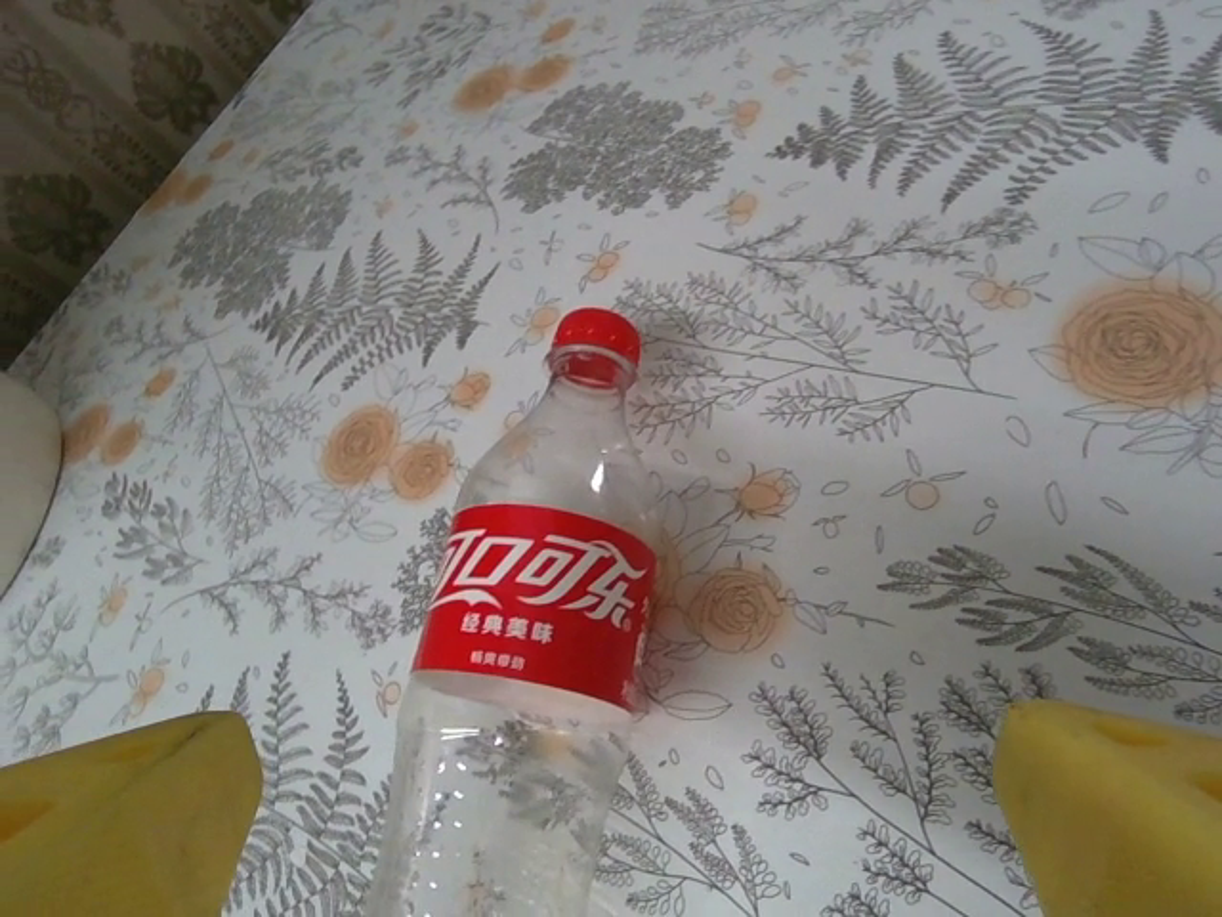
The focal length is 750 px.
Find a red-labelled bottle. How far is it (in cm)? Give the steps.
Location: (478, 782)
Endpoints: (432, 603), (643, 640)
Size in pixels = sqrt((643 - 432)**2 + (640 - 603)**2) = 214 px
Actual size ~ 5.7 cm
Depth = focal length * actual size / size in pixels = 750 * 5.7 / 214 = 20.0 cm
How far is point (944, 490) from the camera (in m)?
0.22
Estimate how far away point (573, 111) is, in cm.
38.9
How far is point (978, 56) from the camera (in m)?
0.30
